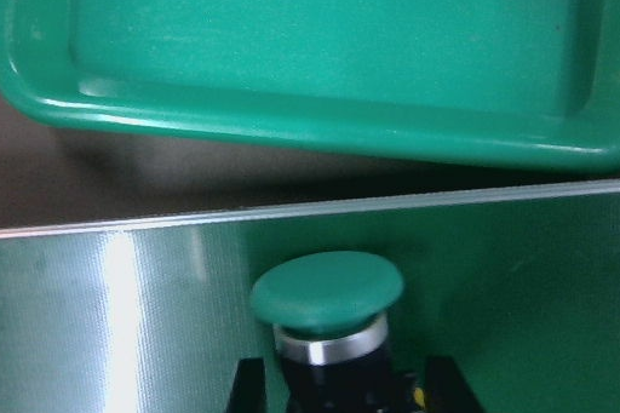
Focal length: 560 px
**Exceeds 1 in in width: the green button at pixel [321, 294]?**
Yes

